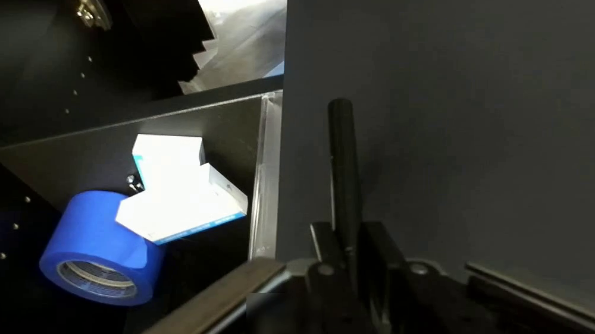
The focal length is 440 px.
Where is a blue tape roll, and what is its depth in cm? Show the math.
Position in the image: (99, 260)
Opposite edges: (58, 224), (158, 274)
Size in the image = √((158 - 58)² + (274 - 224)²) = 112 px
True size ≈ 10.2 cm
Depth = focal length · true size / size in the image = 440 · 10.2 / 112 = 40.1 cm
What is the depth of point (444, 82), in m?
0.230
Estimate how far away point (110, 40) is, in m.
0.580
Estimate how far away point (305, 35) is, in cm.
27.9
